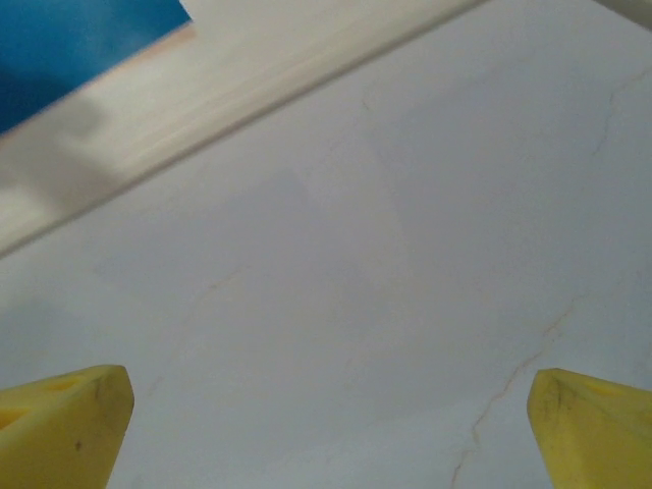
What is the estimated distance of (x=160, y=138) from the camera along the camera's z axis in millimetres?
558

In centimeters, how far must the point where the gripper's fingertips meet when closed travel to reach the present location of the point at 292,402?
21.2

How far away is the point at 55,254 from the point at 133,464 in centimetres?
36.2

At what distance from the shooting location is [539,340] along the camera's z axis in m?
0.24

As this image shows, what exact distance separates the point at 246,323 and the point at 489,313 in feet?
0.64

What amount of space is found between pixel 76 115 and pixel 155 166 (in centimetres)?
11.5

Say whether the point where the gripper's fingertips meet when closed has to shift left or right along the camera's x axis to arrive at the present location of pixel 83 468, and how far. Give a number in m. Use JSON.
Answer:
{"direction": "left", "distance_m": 0.049}

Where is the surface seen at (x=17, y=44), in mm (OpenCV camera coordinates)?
(-343, -224, 444)

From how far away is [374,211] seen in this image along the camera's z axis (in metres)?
0.36

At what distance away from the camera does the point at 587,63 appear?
1.148ft

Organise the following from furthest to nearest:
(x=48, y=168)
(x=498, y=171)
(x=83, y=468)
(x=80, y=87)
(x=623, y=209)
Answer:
(x=48, y=168) → (x=80, y=87) → (x=498, y=171) → (x=623, y=209) → (x=83, y=468)

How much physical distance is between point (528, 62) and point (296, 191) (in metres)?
0.26

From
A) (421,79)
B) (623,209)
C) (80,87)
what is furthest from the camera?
(80,87)

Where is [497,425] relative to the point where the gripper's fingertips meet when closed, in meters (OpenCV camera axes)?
(0.099, 0.071, 0.135)

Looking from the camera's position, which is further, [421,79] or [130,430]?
[421,79]

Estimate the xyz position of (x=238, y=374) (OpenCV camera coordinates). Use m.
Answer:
(-0.068, 0.104, 0.320)

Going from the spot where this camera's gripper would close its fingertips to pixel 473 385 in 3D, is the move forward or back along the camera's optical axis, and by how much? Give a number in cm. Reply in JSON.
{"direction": "forward", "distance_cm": 15.2}

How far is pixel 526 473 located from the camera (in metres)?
0.21

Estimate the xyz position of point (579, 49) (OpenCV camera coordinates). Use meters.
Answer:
(0.234, -0.179, 0.363)

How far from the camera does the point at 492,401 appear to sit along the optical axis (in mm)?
237

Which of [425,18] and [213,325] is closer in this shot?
[213,325]

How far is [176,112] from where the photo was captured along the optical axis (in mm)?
536

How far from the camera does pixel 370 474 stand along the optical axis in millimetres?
242

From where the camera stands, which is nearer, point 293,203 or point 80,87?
point 293,203

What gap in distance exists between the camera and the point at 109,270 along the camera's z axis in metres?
0.47

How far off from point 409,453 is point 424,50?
0.42m

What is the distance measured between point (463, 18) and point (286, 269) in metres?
0.36
